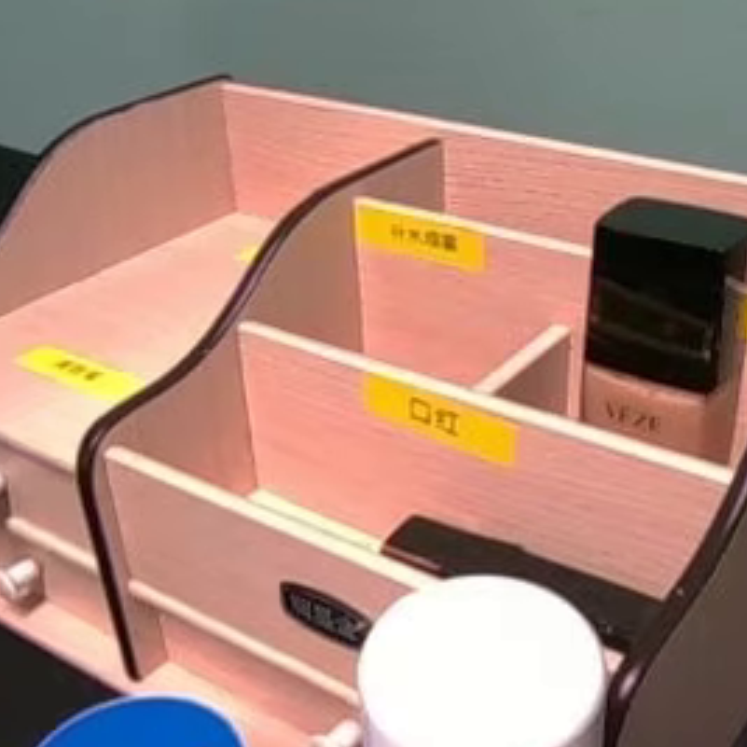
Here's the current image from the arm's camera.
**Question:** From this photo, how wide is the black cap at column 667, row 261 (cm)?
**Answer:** ~3.5 centimetres

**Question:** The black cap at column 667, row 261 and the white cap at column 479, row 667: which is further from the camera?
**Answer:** the black cap

